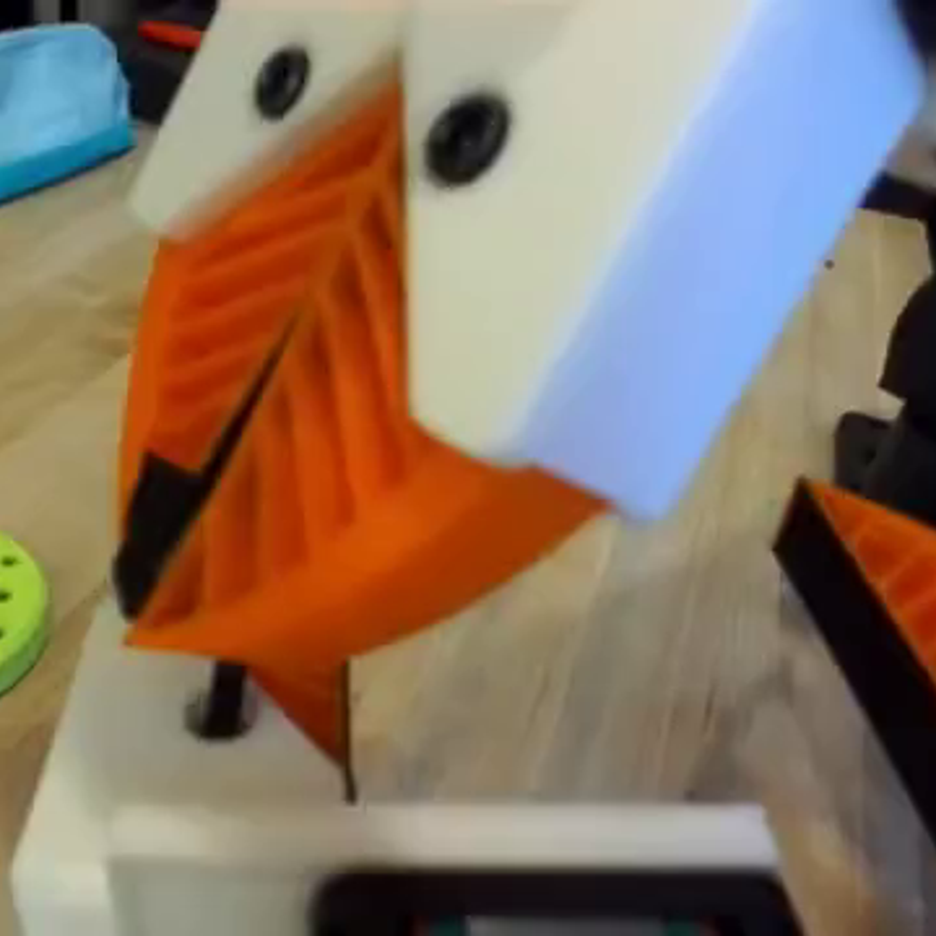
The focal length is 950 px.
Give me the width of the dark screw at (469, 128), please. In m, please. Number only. 0.011
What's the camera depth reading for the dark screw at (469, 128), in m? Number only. 0.110
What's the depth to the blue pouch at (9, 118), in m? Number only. 0.672
